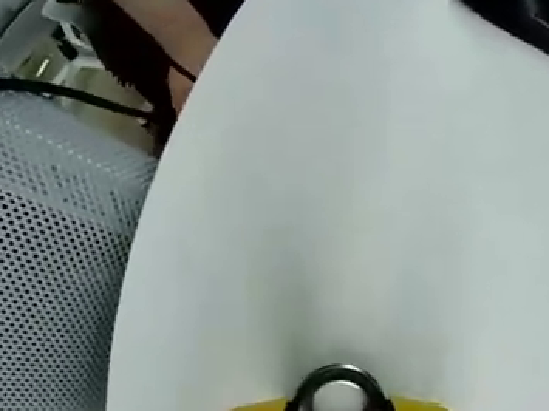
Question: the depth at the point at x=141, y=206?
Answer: 16.8 cm

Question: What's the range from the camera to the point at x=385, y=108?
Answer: 15.0 cm

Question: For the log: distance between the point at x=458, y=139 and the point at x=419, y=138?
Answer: 2.0 cm

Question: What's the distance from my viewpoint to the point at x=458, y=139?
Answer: 13.9 cm

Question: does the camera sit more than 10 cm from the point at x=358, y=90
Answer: yes

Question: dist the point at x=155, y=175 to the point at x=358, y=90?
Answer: 11.1 cm

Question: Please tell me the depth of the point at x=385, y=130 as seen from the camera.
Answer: 14.6 cm

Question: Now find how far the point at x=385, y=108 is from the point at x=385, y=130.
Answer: 1.3 cm

